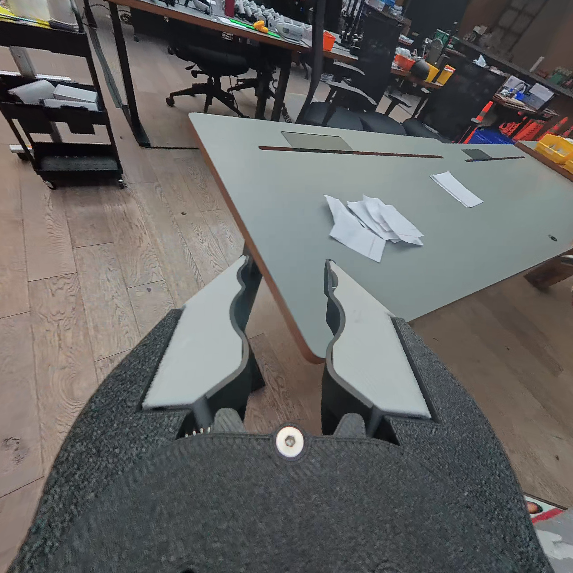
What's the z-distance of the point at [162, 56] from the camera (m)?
2.78 m
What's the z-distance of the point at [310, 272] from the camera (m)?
0.46 m
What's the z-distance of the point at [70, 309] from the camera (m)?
0.99 m
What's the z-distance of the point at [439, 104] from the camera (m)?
2.45 m
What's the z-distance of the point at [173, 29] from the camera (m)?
1.39 m
